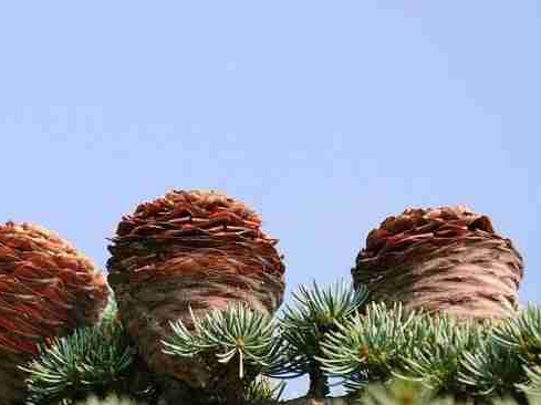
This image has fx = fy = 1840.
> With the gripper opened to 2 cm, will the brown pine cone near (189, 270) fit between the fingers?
No
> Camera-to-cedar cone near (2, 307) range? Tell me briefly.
The camera is 65.0 cm from the cedar cone near (2, 307).
